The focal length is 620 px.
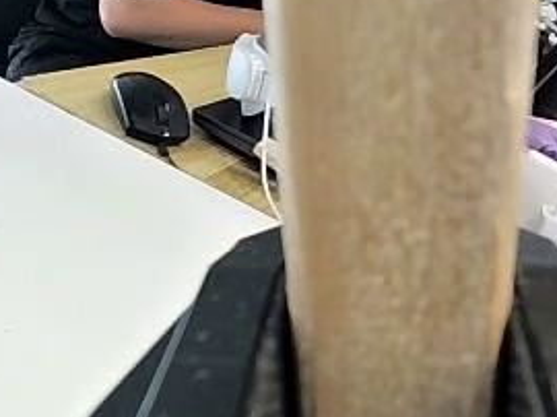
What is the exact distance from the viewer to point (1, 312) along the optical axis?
343 mm

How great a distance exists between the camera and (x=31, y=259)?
15.17 inches

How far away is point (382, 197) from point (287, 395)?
2.7 cm

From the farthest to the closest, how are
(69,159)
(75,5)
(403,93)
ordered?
(75,5), (69,159), (403,93)

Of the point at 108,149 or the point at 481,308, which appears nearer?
the point at 481,308

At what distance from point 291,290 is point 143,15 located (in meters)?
0.966

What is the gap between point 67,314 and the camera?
0.357 meters

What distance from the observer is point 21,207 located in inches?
16.80

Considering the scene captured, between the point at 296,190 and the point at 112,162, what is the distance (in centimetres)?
46.7

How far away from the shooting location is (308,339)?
0.219 feet

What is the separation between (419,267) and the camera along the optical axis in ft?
0.201

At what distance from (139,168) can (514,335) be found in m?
0.476

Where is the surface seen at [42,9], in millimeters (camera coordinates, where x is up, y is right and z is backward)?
(323, -373, -1118)

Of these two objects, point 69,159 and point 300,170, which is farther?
point 69,159

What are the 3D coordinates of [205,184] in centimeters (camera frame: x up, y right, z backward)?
(2.0, -5.8, -53.1)

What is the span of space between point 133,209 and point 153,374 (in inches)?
16.08

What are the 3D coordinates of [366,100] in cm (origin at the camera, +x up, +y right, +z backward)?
(1.0, 0.8, -5.9)

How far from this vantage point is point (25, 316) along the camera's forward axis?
34.7cm

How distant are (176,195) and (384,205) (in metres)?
0.450

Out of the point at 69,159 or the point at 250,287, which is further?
the point at 69,159

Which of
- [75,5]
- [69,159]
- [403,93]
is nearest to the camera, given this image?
[403,93]

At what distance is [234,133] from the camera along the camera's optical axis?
1.992 ft

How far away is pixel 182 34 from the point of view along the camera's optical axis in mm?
977
